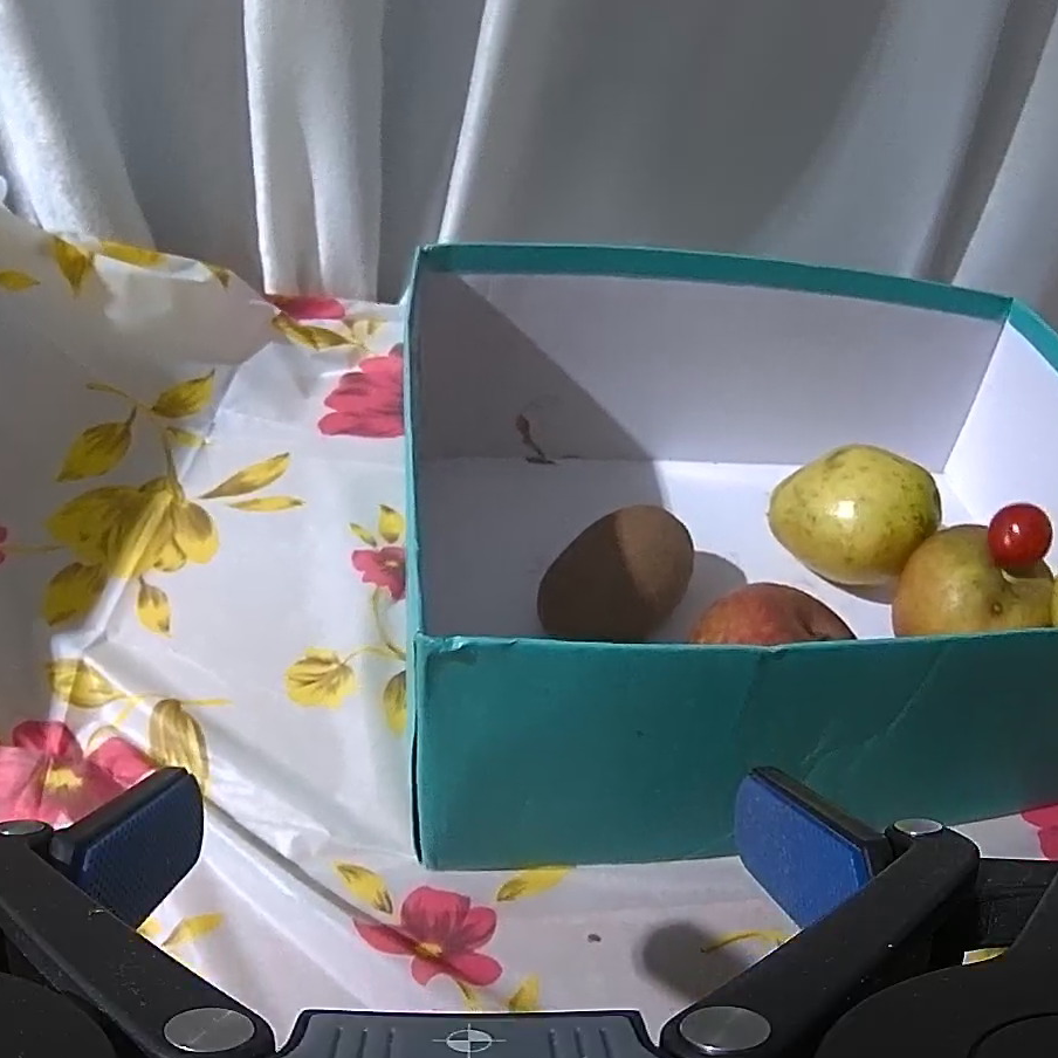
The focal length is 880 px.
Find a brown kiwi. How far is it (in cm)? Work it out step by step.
Position in the image: (617, 574)
Edge pixels: (545, 572), (692, 572)
Size in the image = 692 − 545 = 147 px
Actual size ≈ 5.4 cm
Depth = focal length × actual size ÷ size in the image = 880 × 5.4 ÷ 147 = 32.3 cm
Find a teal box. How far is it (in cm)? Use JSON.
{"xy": [699, 741], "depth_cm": 20.9}
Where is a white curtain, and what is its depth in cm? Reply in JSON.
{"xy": [465, 27], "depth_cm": 38.7}
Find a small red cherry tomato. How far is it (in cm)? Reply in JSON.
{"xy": [1023, 533], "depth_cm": 26.9}
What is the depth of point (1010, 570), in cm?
27.6
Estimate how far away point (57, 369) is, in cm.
37.0
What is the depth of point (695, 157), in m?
0.45
